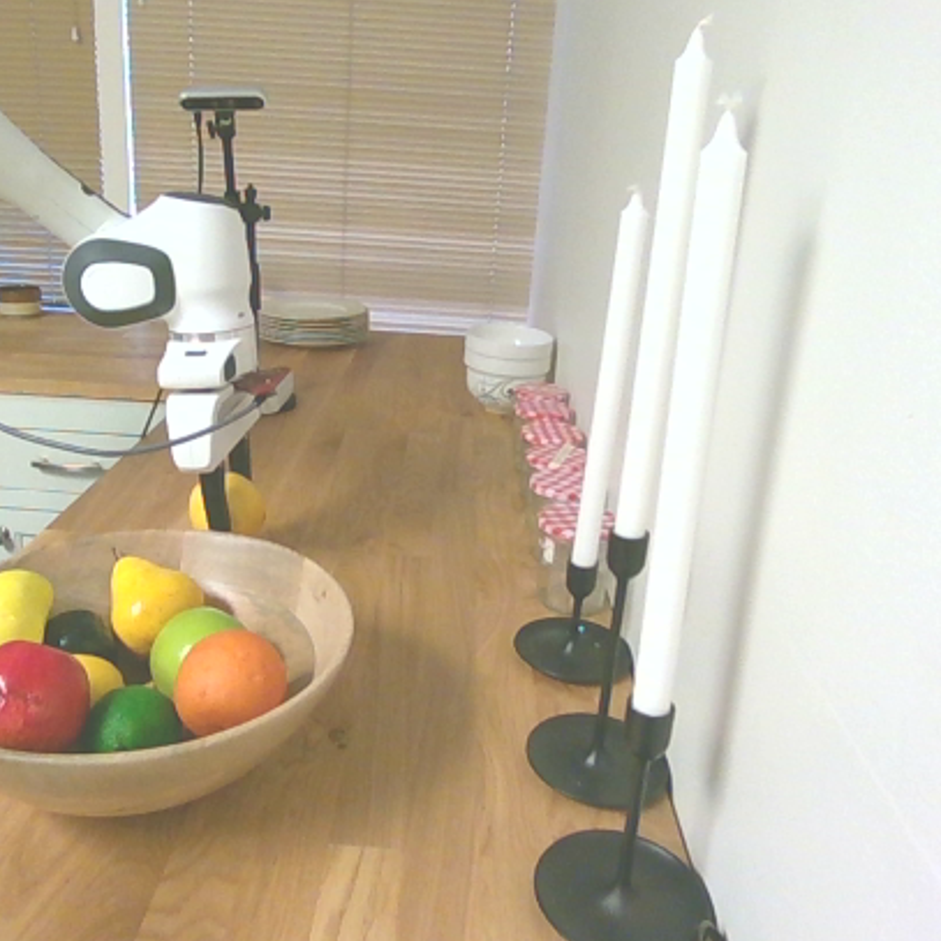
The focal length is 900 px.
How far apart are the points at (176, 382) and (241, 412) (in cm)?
11.9
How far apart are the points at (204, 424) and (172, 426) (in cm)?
3.2
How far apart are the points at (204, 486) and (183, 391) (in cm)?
11.1
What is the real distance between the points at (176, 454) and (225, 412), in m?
0.07
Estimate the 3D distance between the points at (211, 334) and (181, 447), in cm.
11.4
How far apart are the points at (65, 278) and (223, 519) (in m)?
0.28
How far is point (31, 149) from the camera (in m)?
0.90
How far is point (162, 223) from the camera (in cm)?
84.1
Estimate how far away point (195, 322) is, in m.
0.86
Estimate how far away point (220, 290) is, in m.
0.86
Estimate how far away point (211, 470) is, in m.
0.89
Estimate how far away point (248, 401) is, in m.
0.97
